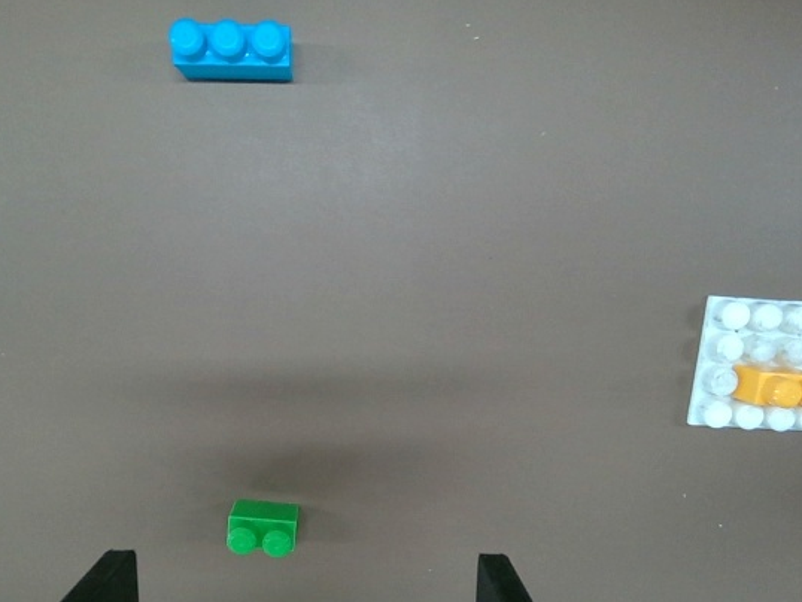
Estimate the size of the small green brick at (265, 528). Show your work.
Physical span ~ 6.2 cm
Edges: (228, 525), (296, 531)
Span in the image = sqrt((296 - 228)**2 + (531 - 525)**2) = 68 px
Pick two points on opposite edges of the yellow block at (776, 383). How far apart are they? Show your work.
Physical span ~ 3.2 cm
Edges: (774, 405), (778, 369)
Span in the image = sqrt((778 - 774)**2 + (405 - 369)**2) = 36 px
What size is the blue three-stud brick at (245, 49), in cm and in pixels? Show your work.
Physical span ~ 9.2 cm
Edges: (171, 48), (291, 51)
Span in the image = sqrt((291 - 171)**2 + (51 - 48)**2) = 120 px
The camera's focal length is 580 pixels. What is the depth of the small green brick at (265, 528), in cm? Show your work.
Distance = focal length * physical span / span in the image = 580 * 6.2 / 68 = 52.9 cm
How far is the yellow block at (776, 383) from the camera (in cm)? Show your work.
Distance = focal length * physical span / span in the image = 580 * 3.2 / 36 = 51.6 cm
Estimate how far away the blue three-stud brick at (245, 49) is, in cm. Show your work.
Distance = focal length * physical span / span in the image = 580 * 9.2 / 120 = 44.5 cm
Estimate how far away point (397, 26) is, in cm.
49.2
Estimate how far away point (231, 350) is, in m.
0.537
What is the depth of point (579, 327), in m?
0.544
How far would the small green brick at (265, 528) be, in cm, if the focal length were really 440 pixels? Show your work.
Distance = focal length * physical span / span in the image = 440 * 6.2 / 68 = 40.1 cm
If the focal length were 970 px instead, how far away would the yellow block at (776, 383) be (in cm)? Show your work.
Distance = focal length * physical span / span in the image = 970 * 3.2 / 36 = 86.2 cm
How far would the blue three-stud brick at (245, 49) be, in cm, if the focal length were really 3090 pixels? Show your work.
Distance = focal length * physical span / span in the image = 3090 * 9.2 / 120 = 236.9 cm
